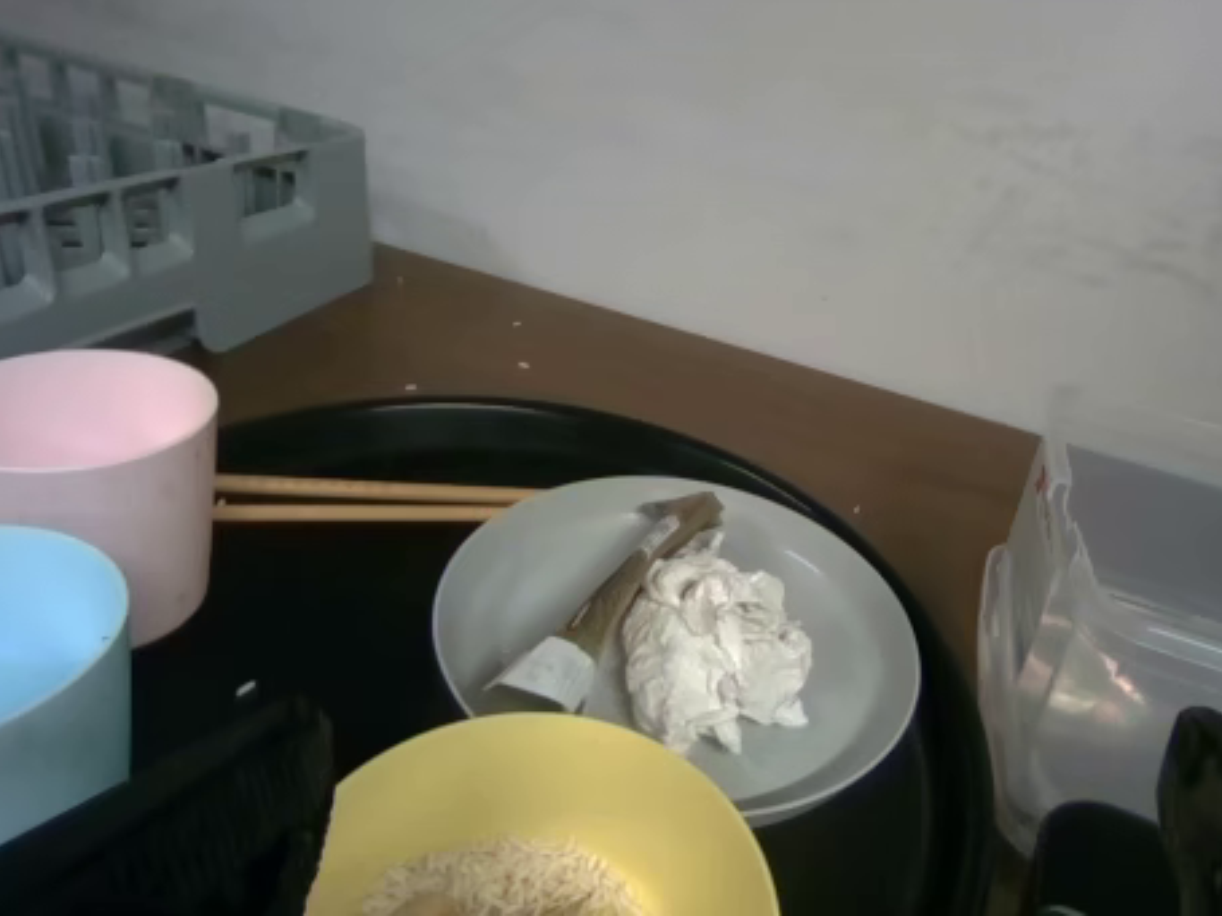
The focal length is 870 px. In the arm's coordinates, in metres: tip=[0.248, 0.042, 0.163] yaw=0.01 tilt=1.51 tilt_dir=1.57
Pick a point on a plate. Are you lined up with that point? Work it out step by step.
Plate: at (538, 557)
Where the gripper would land if lowered straight down: below the picture
Offset right in the picture ≈ -0.059 m
Offset up in the picture ≈ 0.234 m
Picture right, in the arm's axes = (cos(yaw), sin(yaw)) = (cos(0.01), sin(0.01)) = (1.000, 0.010)
Picture up, in the arm's axes = (-sin(yaw), cos(yaw)) = (-0.010, 1.000)
Move = offset right · picture right + offset up · picture up = -0.059 · (1.000, 0.010) + 0.234 · (-0.010, 1.000) = (-0.061, 0.233) m
New position = tip + move = (0.248, 0.042) + (-0.061, 0.233) = (0.187, 0.275) m
Length of the move = √((-0.061)² + 0.233²) = 0.241 m
Lined up (within 0.02 m)? 0.241 ≥ 0.02, so no
